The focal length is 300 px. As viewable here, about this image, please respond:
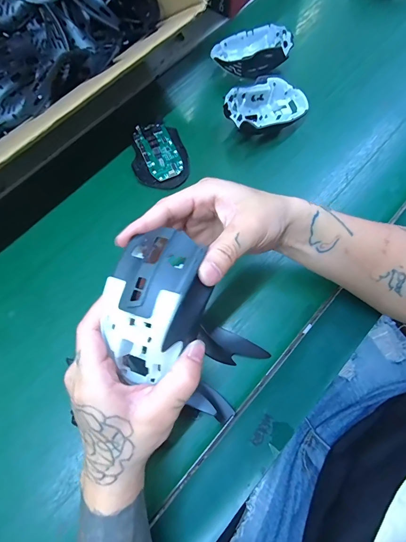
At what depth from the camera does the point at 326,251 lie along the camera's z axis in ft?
0.90

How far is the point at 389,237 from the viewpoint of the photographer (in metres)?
0.28

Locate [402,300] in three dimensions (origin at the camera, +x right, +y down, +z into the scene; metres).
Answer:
(0.190, 0.028, 0.284)

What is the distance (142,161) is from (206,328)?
0.24 metres

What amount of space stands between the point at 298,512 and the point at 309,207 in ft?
1.22

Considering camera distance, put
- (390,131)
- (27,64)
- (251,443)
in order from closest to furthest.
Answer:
(251,443)
(27,64)
(390,131)

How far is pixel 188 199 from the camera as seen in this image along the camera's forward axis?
9.10 inches

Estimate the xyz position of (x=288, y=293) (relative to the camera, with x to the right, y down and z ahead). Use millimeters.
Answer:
(103, 27, 360)

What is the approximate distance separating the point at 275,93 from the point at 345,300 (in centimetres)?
29.7

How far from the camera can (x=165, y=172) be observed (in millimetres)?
393

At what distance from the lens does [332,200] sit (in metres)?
0.38

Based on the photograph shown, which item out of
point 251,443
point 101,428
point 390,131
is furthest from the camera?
point 390,131

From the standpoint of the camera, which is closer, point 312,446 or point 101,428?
point 101,428

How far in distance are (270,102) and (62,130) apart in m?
0.30

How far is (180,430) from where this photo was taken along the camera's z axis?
11.56 inches

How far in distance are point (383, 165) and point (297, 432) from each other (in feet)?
1.26

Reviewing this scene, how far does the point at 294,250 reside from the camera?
0.917ft

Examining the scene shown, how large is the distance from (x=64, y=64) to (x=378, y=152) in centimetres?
41.5

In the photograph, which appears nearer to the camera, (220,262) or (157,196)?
(220,262)

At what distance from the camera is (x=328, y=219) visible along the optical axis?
0.26 m

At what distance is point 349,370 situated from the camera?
432mm

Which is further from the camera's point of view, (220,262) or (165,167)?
(165,167)

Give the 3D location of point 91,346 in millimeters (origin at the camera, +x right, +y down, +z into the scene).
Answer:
(-74, 50, 199)
